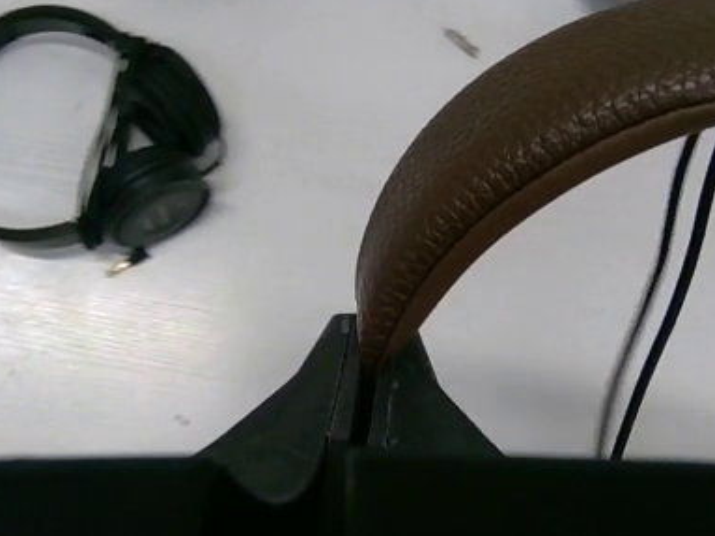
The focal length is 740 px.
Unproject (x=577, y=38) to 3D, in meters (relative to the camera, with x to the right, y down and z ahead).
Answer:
(0.031, -0.032, 0.100)

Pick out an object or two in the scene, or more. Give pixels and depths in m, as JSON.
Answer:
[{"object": "dark brown headband", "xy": [650, 81], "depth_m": 0.091}]

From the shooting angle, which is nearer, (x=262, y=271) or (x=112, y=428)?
(x=112, y=428)

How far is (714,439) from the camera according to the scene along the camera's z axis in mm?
544

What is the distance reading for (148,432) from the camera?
0.46 metres

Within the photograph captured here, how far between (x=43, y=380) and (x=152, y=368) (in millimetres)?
62

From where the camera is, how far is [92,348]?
1.513 ft

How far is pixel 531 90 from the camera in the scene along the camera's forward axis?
99mm

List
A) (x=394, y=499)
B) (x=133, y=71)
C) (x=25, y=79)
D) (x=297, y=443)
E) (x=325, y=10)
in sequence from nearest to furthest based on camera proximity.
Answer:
(x=394, y=499)
(x=297, y=443)
(x=133, y=71)
(x=25, y=79)
(x=325, y=10)

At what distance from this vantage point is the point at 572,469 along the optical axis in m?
0.03

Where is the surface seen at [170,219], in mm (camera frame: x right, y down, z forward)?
(-114, -30, 458)

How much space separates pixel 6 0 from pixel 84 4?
47 millimetres

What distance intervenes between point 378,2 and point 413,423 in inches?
19.69

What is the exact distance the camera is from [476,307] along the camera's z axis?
0.52 meters

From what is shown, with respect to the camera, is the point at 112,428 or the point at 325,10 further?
the point at 325,10

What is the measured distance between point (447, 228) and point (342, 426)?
0.100 feet

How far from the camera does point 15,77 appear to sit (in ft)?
1.56

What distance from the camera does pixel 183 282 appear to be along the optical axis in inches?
18.87
